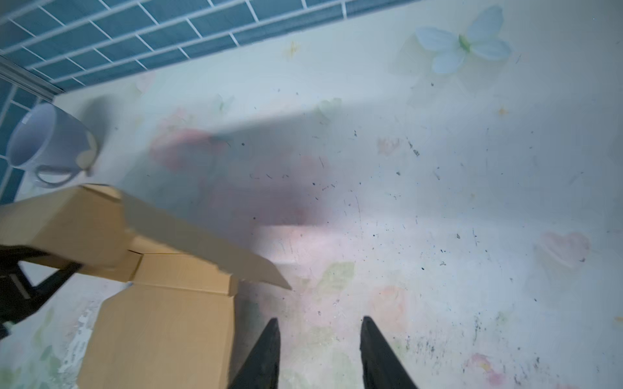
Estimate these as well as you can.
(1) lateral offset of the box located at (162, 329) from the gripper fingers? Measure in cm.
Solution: For the fingers to line up with the box located at (162, 329), the hand should shift 16.8 cm left.
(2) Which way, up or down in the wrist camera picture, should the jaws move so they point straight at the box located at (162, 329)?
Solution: To aim directly at the box located at (162, 329), the end effector must shift, in its own camera frame, down.
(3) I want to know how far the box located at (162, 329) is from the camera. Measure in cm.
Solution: From the lens, the box located at (162, 329) is about 23.9 cm away.
